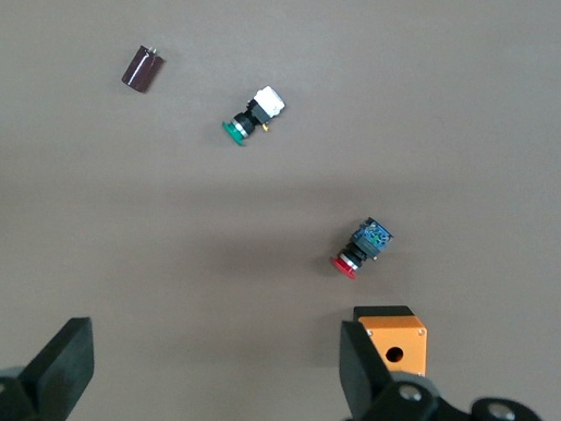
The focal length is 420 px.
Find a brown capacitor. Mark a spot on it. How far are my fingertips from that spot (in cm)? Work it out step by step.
Where the fingertips would meet: pixel (220, 329), depth ≈ 16.4 cm
Brown capacitor: pixel (147, 62), depth ≈ 51.8 cm
Forward = object depth - fingertip depth = 51.8 - 16.4 = 35.4 cm
Right of the fingertips ≈ -11.3 cm
Down from the fingertips ≈ -19.9 cm
Total distance = √(forward² + right² + down²) = √(35.4² + (-11.3)² + (-19.9)²) = 42.2 cm
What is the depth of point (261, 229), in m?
0.57
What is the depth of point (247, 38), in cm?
53.4
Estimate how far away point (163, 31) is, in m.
0.54
